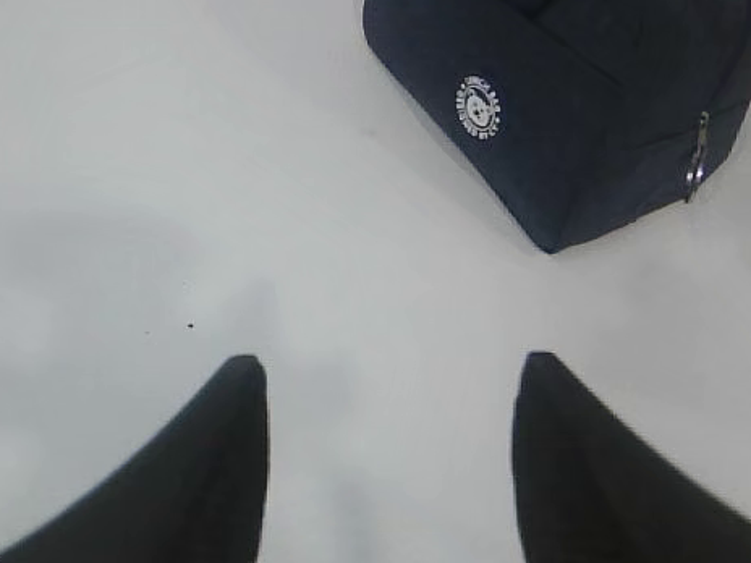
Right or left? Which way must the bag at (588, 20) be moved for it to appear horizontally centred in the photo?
left
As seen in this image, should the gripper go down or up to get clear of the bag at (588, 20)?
down
